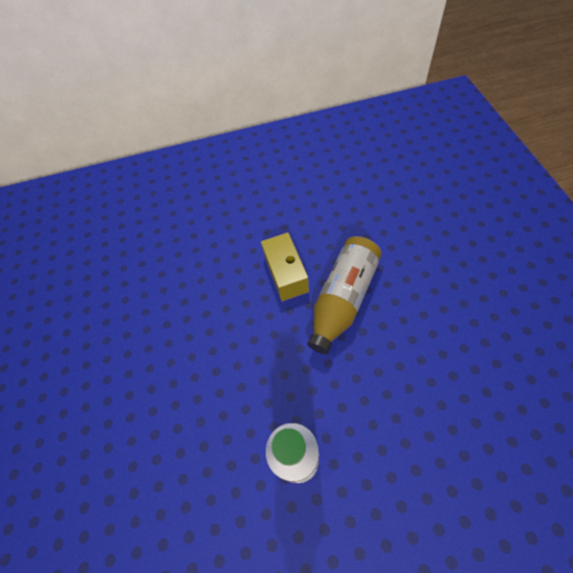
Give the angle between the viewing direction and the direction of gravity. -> ~29 deg
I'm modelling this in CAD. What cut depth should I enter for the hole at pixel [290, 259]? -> ~0.016 m
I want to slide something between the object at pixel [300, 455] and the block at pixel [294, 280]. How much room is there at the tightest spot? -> ~0.188 m
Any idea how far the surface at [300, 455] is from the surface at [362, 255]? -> ~0.288 m
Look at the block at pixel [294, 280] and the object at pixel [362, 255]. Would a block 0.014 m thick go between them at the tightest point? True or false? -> True
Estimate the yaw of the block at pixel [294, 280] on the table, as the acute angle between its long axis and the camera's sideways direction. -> ~71 deg
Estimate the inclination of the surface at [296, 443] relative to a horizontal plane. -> ~0 deg
